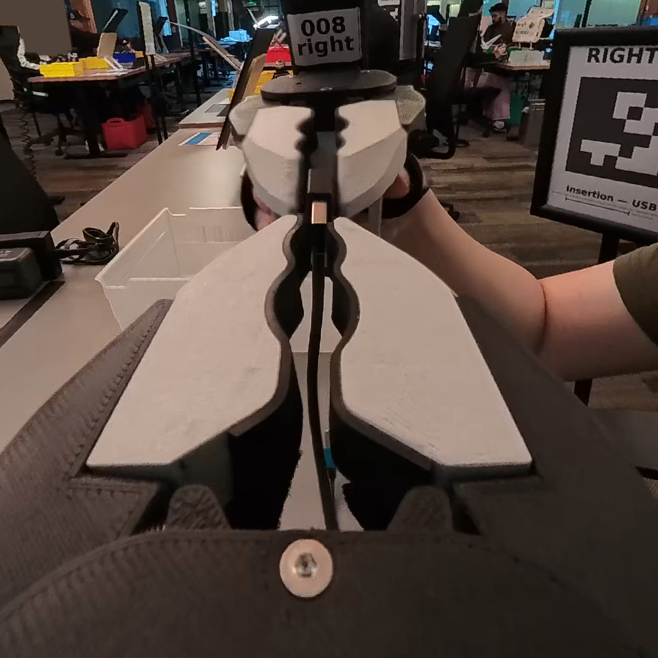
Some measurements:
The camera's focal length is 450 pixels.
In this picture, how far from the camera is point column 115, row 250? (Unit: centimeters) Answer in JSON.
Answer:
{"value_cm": 71.4}
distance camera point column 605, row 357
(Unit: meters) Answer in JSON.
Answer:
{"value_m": 0.416}
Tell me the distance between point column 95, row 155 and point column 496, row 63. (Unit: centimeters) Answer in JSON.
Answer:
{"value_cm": 378.0}
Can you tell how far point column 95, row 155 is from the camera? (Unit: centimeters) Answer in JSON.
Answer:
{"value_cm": 395.4}
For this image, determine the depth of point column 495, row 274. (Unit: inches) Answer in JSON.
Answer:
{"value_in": 15.9}
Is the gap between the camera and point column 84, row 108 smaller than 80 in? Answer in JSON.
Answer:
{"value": false}
